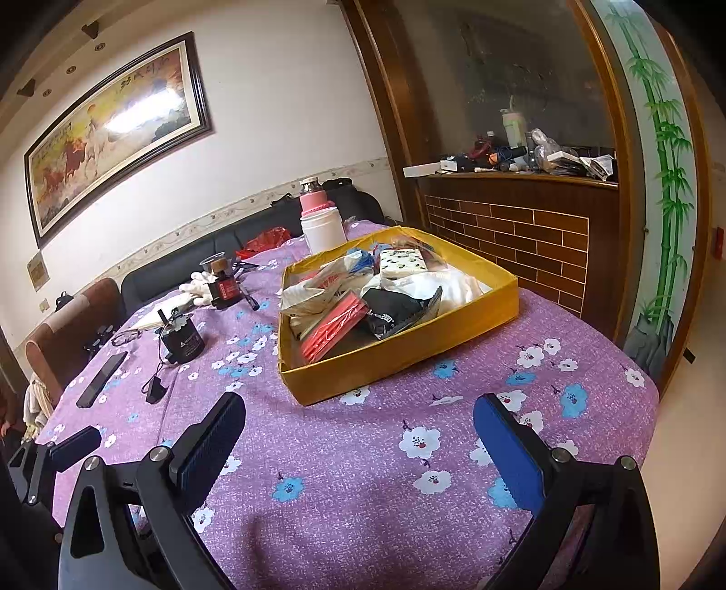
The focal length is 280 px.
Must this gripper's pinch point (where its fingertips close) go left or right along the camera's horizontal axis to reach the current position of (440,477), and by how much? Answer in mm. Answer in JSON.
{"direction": "right", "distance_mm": 48}

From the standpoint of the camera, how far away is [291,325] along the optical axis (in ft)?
1.044

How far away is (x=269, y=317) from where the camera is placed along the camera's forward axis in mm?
421

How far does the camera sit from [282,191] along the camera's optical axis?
68.97 inches

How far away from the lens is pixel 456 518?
0.114 m

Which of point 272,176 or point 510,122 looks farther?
point 272,176

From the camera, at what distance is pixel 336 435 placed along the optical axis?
18.7cm

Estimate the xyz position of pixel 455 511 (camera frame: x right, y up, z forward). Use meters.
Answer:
(0.054, -0.109, 0.118)

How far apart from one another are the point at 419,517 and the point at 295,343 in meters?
0.221

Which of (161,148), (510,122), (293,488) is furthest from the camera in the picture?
(161,148)

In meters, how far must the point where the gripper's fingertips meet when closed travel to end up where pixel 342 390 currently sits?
0.110

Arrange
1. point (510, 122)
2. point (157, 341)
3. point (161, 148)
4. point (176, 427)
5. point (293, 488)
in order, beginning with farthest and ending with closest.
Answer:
1. point (161, 148)
2. point (510, 122)
3. point (157, 341)
4. point (176, 427)
5. point (293, 488)

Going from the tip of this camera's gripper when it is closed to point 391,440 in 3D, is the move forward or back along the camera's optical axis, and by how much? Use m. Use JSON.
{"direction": "forward", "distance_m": 0.041}

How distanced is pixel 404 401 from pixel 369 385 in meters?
0.036

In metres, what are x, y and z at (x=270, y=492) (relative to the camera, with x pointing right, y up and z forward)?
(-0.061, -0.123, 0.157)

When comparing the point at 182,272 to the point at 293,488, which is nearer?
the point at 293,488

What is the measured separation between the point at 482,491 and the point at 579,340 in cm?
16.7

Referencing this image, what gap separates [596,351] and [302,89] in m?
2.169

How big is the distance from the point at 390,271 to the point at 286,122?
1867 mm

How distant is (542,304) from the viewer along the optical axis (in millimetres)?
251

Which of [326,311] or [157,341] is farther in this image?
[157,341]

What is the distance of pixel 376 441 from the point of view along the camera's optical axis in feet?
0.566

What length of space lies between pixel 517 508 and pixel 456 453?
0.056m

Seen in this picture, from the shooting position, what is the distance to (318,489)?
0.156 m

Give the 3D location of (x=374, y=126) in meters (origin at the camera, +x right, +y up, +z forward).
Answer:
(0.121, 1.397, 1.741)

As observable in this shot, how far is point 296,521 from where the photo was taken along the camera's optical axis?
0.133 m

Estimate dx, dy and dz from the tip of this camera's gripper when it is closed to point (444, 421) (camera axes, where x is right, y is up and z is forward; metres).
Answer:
(0.056, -0.035, 0.040)
